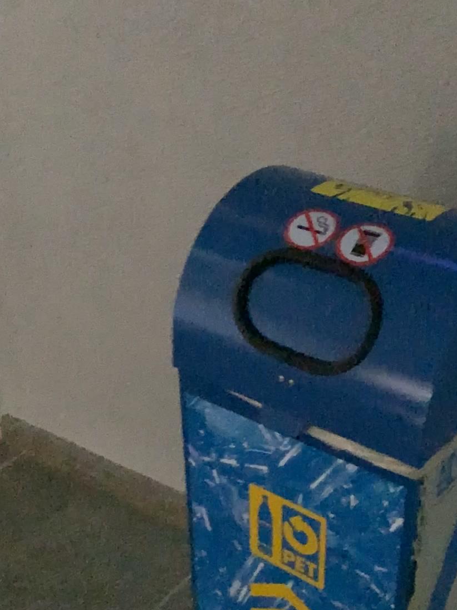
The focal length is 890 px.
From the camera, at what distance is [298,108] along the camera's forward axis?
1.56 meters

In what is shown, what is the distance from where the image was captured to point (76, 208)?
2.02 m

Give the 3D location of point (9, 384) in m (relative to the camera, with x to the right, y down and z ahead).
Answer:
(-0.60, 0.22, 2.48)

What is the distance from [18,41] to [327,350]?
1.21m

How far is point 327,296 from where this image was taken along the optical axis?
3.41ft

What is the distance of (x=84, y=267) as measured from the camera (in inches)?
81.7

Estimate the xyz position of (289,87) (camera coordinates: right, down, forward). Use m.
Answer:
(0.11, -0.37, 1.56)

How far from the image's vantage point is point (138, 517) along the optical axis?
2.22 m

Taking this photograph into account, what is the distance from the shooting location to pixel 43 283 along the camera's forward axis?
7.22 ft

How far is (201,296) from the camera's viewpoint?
1.12 meters

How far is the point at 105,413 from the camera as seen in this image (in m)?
2.26

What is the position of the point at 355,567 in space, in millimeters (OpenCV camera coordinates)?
(163, 337, 1110)

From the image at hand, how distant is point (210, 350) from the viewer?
113 centimetres

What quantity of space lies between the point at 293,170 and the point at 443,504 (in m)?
0.52

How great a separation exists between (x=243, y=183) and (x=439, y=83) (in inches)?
16.1
